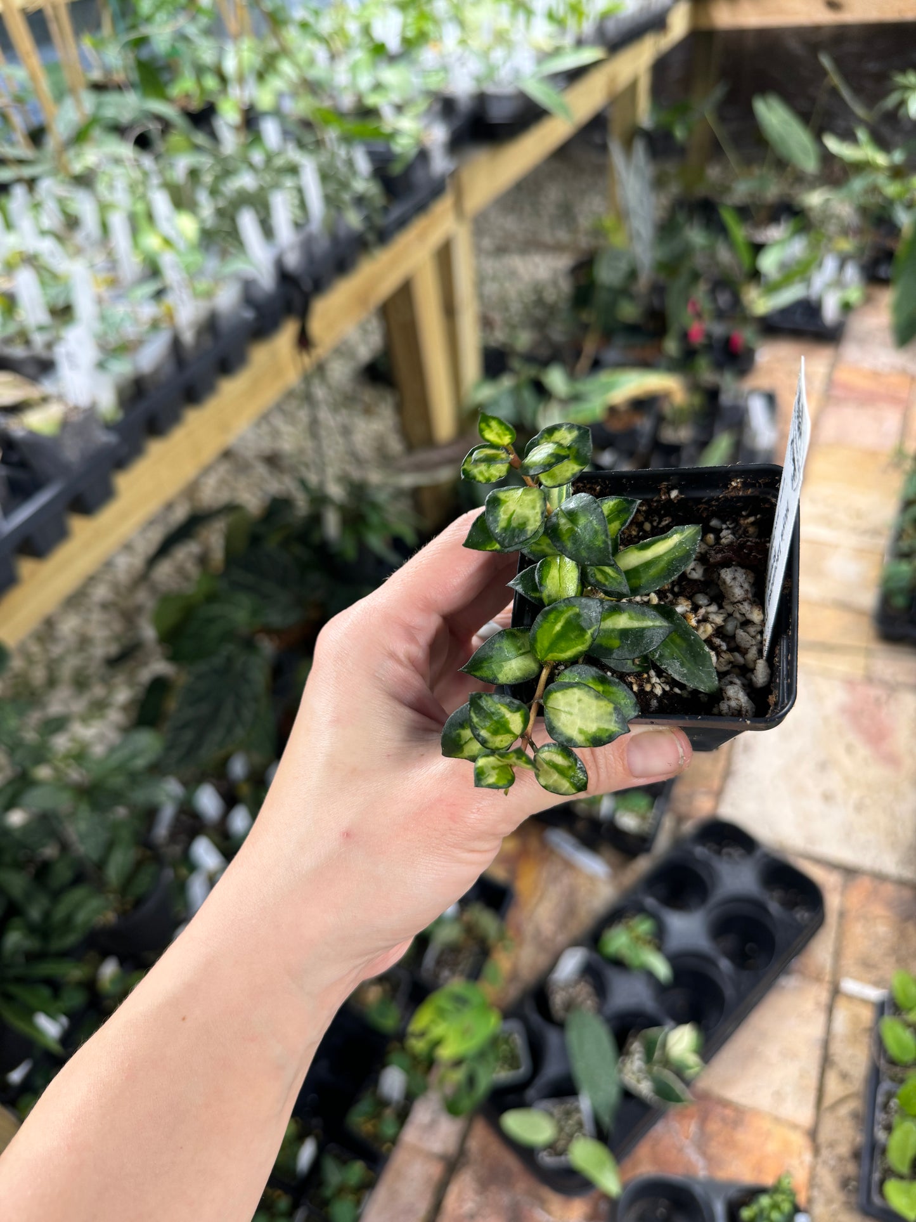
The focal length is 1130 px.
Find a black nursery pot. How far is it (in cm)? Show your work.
Position in the image: (702, 507)
Edges: (678, 470), (756, 727)
Size in the image = √((756 − 678)² + (727 − 470)²) = 269 px
True size ≈ 8.4 cm
Distance from the camera = focal length × true size ÷ size in the image = 1130 × 8.4 ÷ 269 = 35.3 cm
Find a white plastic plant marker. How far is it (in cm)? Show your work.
Position in the image: (785, 508)
Edges: (764, 655), (802, 357)
Size in the image = √((802 − 764)² + (655 − 357)²) = 300 px
True size ≈ 7.8 cm
Distance from the camera = focal length × true size ÷ size in the image = 1130 × 7.8 ÷ 300 = 29.4 cm
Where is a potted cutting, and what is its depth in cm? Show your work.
Position in the image: (618, 607)
Edges: (508, 787), (688, 472)
Size in the image = √((688 − 508)² + (787 − 472)²) = 363 px
True size ≈ 10.0 cm
Distance from the camera = focal length × true size ÷ size in the image = 1130 × 10.0 ÷ 363 = 31.1 cm
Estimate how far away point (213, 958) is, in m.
0.356
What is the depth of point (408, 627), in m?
0.374
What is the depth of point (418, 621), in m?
0.375
